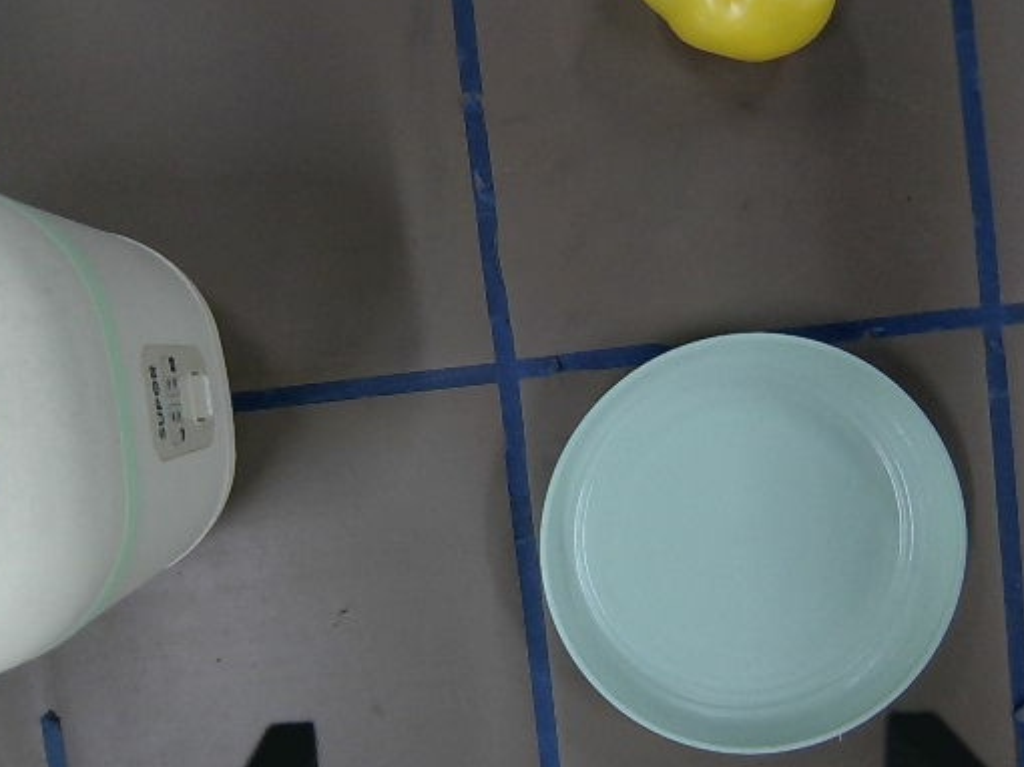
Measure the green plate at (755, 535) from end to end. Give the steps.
True size ≈ 20.2 cm
Edges: (541, 543), (964, 543)
Size in the image = 964 - 541 = 423 px
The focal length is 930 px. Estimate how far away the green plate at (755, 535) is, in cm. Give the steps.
Depth = focal length · true size / size in the image = 930 · 20.2 / 423 = 44.4 cm
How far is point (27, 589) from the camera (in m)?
0.28
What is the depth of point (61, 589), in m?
0.29
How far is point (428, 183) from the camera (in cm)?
45.2
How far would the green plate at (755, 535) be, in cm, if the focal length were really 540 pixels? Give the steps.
Depth = focal length · true size / size in the image = 540 · 20.2 / 423 = 25.8 cm
